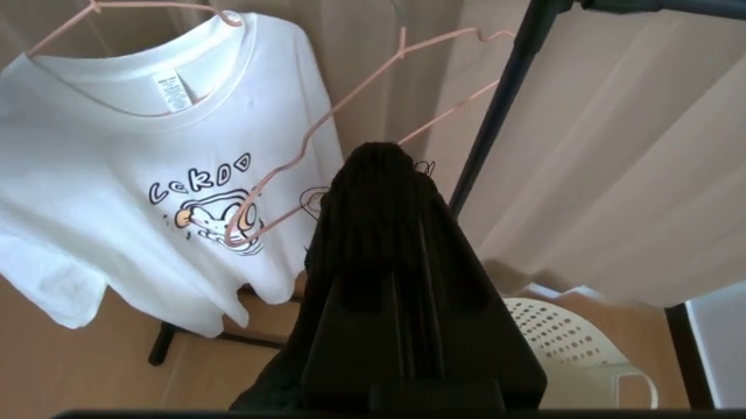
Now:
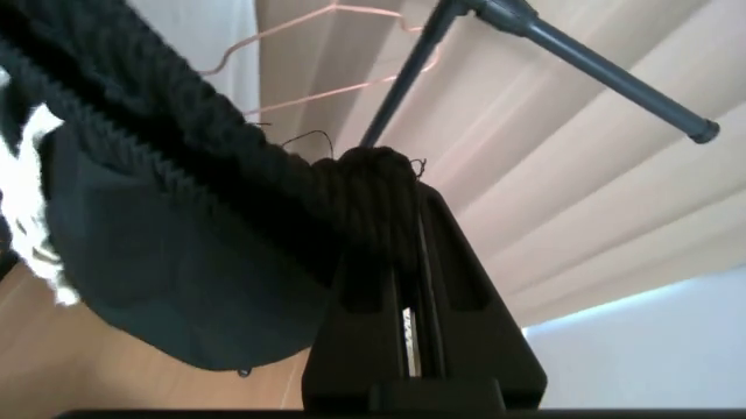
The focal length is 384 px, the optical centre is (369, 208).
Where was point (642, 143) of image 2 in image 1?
out of view
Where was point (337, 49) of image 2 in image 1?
[406, 72]
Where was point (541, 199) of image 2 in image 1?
[687, 165]
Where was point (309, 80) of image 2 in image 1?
[384, 110]
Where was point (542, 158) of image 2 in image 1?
[680, 120]
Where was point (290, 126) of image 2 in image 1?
hidden
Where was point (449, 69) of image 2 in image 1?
[537, 55]
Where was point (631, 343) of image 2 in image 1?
out of view
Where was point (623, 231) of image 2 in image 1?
out of view
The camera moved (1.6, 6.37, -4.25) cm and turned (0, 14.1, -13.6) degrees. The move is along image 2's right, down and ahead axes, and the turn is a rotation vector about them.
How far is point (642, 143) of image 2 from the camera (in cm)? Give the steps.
Same point in image 1: out of view, so can't triangulate
Depth ≈ 71.6 cm
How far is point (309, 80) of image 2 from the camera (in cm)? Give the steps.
Same point in image 1: (384, 110)
Lens distortion: small
With the camera's turn undone = (384, 110) rotated by (0, -14.1, 13.6) degrees = (313, 104)
Disparity in y = 104 - 80 = 24 px
Pixels from centre = 104 - 208 = -104 px
Depth = (focal length × move down - pixels from centre × move ahead) / disparity = (384 × 6.37 - (-104) × (-4.25)) / 24 = (2446.08 - 442) / 24 = 2004.08 / 24 = 83.5 cm
